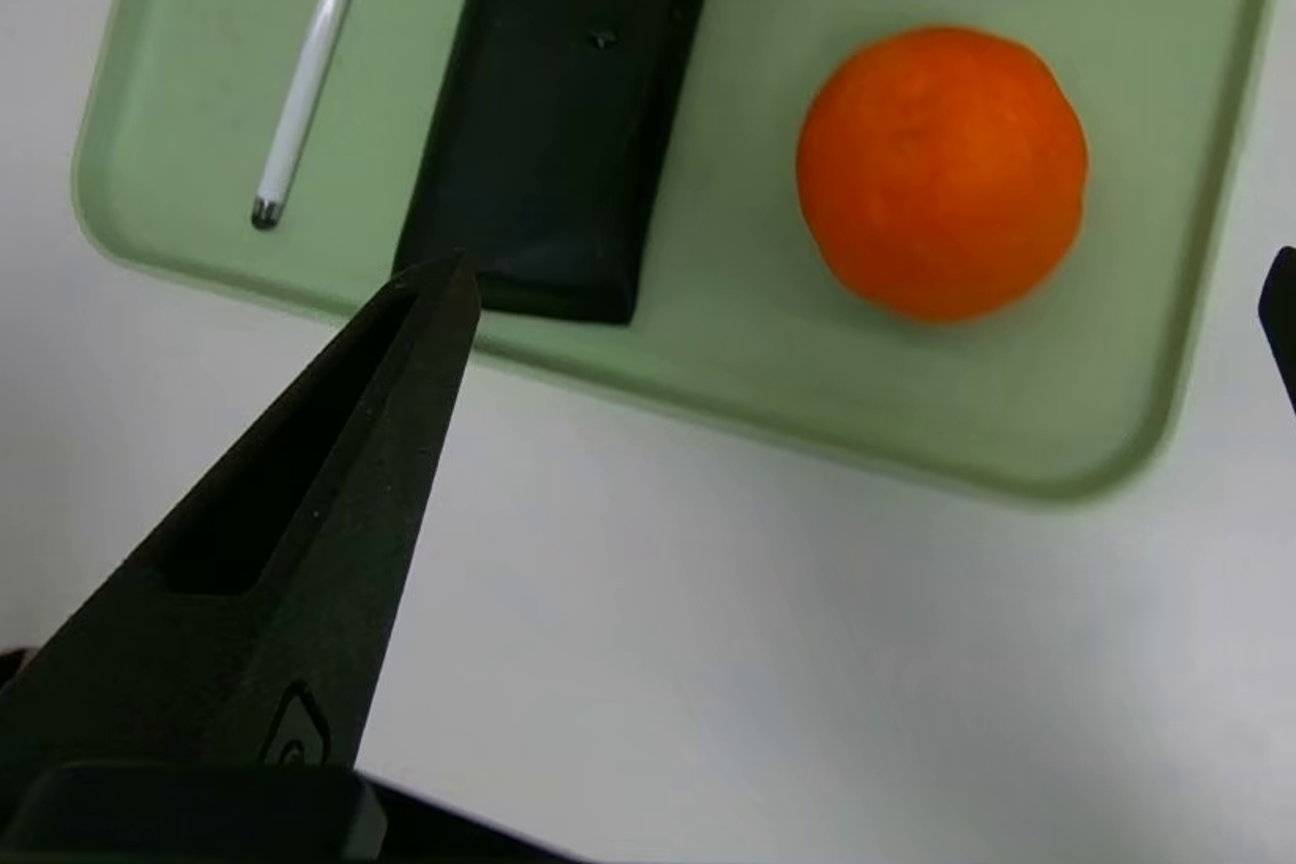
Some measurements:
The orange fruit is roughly sixty-seven millimetres across.
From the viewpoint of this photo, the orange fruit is two hundred twenty-nine millimetres away.
